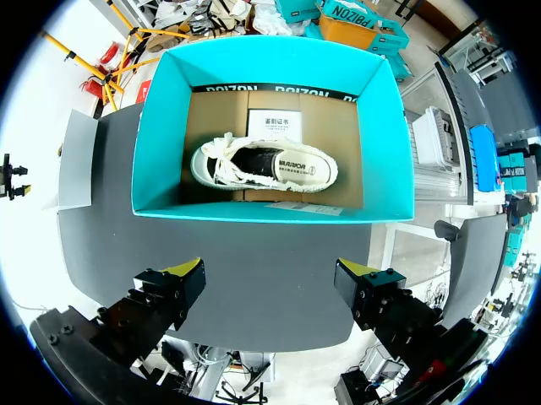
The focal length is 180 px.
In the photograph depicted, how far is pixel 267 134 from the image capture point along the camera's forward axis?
348mm

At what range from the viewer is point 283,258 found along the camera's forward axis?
13.78 inches

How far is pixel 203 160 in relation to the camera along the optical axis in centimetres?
28.7

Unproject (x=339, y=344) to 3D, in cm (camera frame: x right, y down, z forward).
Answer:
(19.5, 41.7, 35.9)

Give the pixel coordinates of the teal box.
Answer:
[254,207]

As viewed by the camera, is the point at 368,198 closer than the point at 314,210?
No

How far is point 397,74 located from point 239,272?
2.283ft

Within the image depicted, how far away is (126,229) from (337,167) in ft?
1.746

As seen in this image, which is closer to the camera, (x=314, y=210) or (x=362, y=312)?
(x=362, y=312)

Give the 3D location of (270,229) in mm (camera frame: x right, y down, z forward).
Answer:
(-3, 58, 348)

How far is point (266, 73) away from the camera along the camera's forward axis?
0.931 feet

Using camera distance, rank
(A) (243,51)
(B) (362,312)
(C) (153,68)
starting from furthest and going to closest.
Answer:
(C) (153,68), (A) (243,51), (B) (362,312)

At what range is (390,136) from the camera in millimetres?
240

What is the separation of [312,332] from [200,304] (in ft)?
0.942

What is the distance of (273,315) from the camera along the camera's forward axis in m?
0.352

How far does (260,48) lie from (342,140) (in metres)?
0.248

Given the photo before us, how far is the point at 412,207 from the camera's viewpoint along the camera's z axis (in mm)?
198

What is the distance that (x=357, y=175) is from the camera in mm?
346
